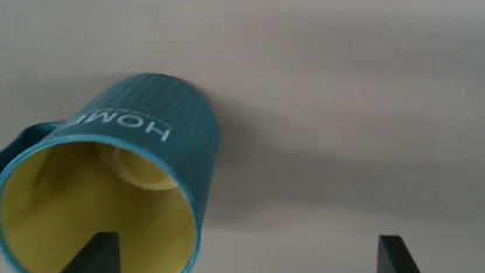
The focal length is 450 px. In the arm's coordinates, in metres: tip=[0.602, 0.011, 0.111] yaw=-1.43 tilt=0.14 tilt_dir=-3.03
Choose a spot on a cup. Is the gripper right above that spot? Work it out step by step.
Cup: pixel (111, 190)
Where the gripper would land: (264, 132)
Error right in the picture ≈ -0.089 m
Error up in the picture ≈ -0.027 m
Picture right, in the arm's axes = (cos(yaw), sin(yaw)) = (cos(-1.43), sin(-1.43)) = (0.140, -0.990)
Picture up, in the arm's axes = (-sin(yaw), cos(yaw)) = (0.990, 0.140)
Move = error right × picture right + error up × picture up = -0.089 × (0.140, -0.990) + (-0.027) × (0.990, 0.140) = (-0.039, 0.084) m
Target = tip + move = (0.602, 0.011) + (-0.039, 0.084) = (0.563, 0.095) m
Distance to move = √((-0.039)² + 0.084²) = 0.093 m
Lined up (within 0.02 m)? 0.093 ≥ 0.02, so no
